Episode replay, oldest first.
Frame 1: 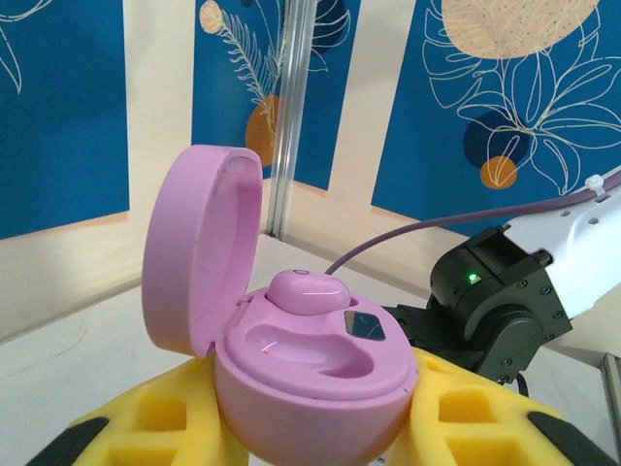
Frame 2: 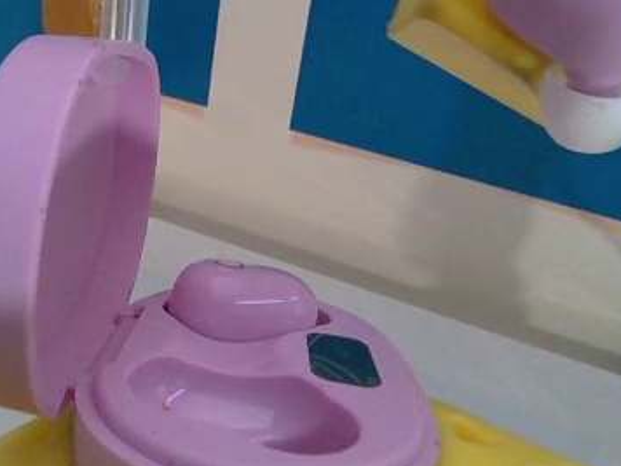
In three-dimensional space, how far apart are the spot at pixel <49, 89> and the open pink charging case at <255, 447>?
1.5 inches

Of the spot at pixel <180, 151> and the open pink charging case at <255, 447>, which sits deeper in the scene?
The spot at pixel <180, 151>

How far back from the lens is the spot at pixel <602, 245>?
28.2 inches

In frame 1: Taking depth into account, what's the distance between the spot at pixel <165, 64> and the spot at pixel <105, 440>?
25.1 inches

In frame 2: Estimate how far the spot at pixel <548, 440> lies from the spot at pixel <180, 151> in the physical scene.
21.1 inches

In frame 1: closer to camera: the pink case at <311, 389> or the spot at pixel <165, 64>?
The pink case at <311, 389>

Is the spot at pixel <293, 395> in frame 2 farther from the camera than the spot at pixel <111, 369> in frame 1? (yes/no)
No

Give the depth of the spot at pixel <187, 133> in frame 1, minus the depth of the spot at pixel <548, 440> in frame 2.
3.8 inches

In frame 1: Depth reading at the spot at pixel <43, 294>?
21.4 inches

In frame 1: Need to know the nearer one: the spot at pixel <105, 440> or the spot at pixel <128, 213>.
The spot at pixel <105, 440>

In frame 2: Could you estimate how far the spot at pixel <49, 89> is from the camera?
2.3 inches

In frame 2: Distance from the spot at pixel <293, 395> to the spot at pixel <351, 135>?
28.1 inches

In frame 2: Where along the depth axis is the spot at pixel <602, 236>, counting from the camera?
28.1 inches

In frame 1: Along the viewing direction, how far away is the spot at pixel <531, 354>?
9.3 inches

